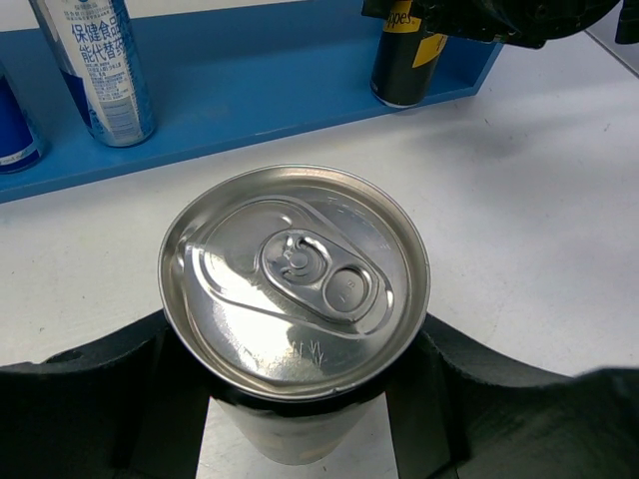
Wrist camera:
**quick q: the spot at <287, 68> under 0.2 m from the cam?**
No.

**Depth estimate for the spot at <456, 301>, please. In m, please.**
Looks like 0.298 m.

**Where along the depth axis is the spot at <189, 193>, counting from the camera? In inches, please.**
About 12.4 in from the camera.

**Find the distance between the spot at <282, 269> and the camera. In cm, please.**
I'd estimate 7.8 cm.

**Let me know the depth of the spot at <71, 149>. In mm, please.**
It's about 312 mm away.

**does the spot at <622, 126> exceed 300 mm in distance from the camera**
Yes.

